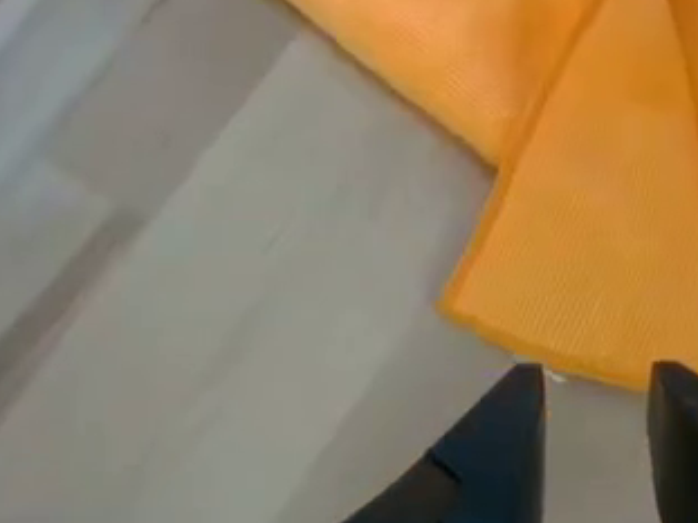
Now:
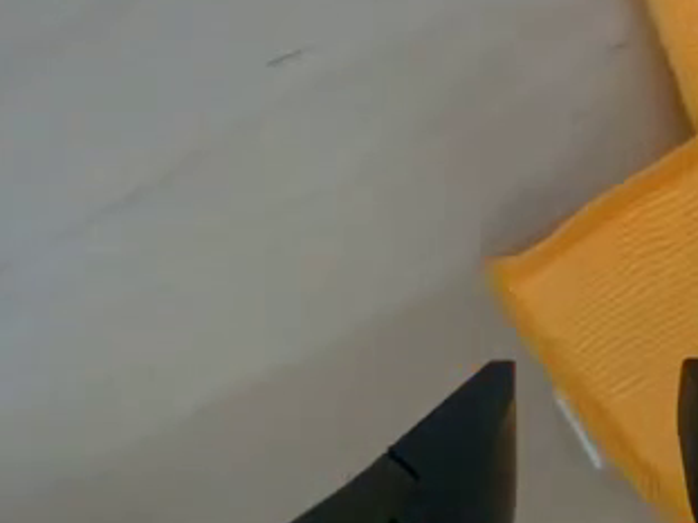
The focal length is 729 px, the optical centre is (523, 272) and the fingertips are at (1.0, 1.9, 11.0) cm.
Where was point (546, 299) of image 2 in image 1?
[471, 298]
